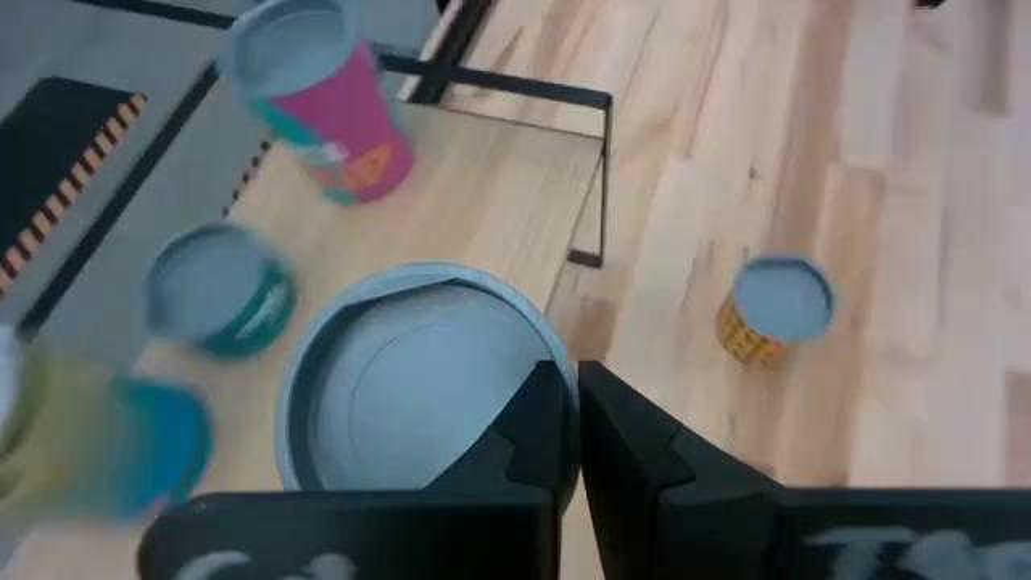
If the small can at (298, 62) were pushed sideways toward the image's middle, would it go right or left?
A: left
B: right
B
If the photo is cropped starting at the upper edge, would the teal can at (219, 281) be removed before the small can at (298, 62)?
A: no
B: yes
A
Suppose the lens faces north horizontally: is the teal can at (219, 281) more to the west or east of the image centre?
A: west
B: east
A
